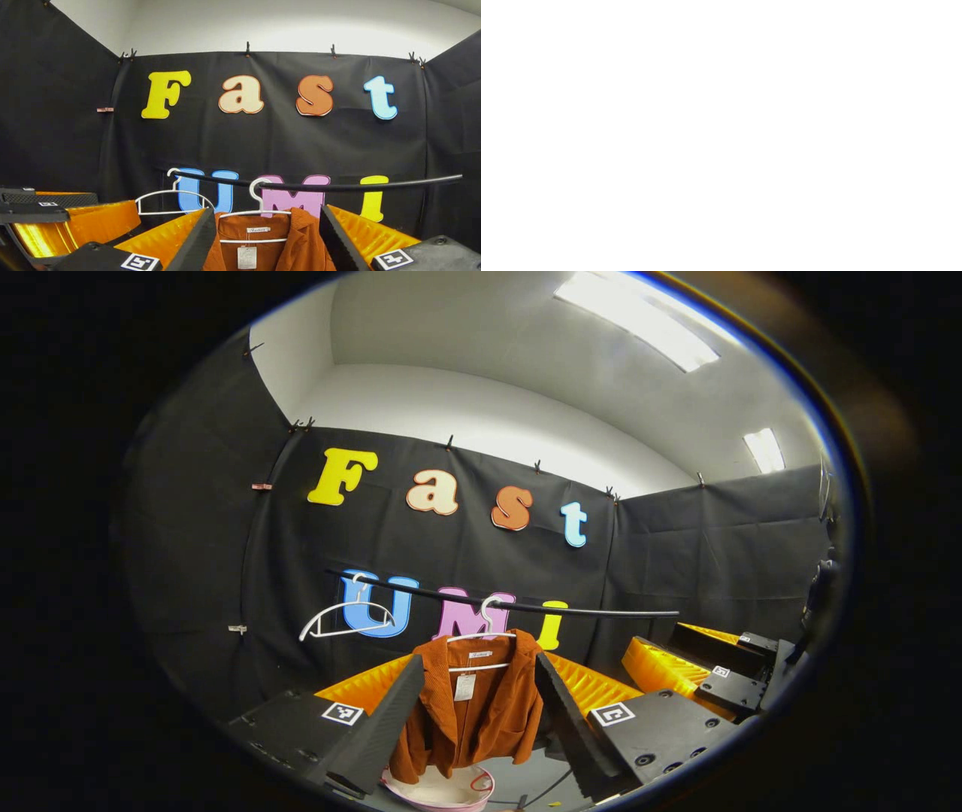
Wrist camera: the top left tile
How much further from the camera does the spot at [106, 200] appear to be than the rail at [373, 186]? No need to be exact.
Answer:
about 716 millimeters
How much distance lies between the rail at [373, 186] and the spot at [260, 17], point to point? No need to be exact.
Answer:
about 1805 millimeters
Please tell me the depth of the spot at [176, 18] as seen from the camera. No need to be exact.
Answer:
about 1739 millimeters
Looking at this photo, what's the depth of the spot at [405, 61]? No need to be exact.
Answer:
about 1058 millimeters
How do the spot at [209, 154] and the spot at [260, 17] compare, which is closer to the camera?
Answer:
the spot at [209, 154]
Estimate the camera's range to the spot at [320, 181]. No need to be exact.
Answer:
about 974 millimeters
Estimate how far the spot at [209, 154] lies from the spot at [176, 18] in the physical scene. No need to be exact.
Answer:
about 1547 millimeters
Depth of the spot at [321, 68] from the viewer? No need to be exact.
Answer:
about 1102 millimeters
